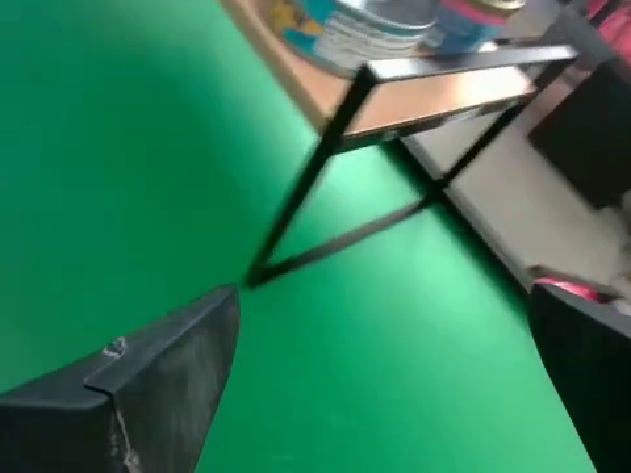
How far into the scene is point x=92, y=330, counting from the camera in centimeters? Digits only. 24.4
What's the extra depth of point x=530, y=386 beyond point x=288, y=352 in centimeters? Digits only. 5.8
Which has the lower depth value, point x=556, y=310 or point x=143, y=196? point x=556, y=310
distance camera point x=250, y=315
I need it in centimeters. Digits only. 28.3
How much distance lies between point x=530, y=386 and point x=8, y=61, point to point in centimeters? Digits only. 46.3
